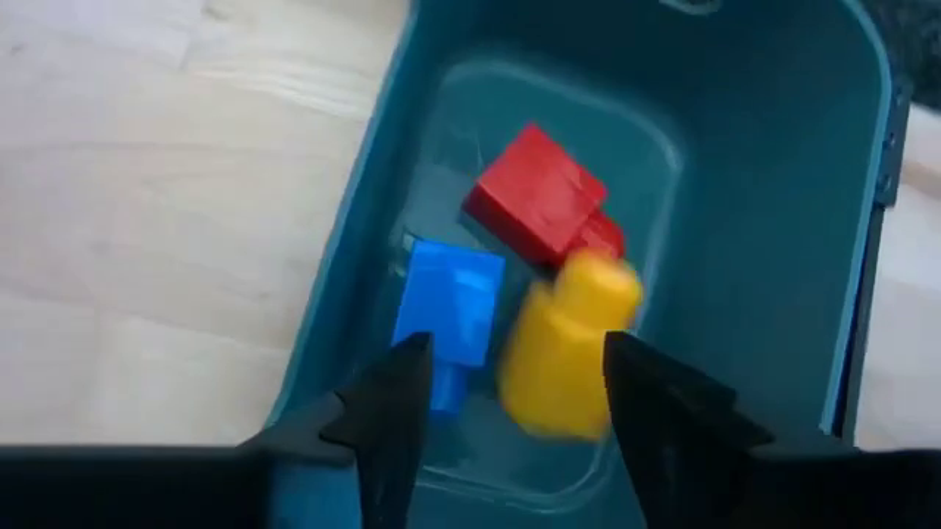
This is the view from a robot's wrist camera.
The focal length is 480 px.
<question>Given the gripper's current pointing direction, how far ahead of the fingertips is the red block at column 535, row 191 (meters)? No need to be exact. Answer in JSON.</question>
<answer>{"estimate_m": 0.07}</answer>
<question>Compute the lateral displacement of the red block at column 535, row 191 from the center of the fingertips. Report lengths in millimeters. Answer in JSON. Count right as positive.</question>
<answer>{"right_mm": 11}</answer>
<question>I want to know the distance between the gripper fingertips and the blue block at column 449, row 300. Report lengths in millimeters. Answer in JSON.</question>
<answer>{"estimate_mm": 49}</answer>
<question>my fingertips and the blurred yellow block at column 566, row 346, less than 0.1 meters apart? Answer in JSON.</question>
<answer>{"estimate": true}</answer>
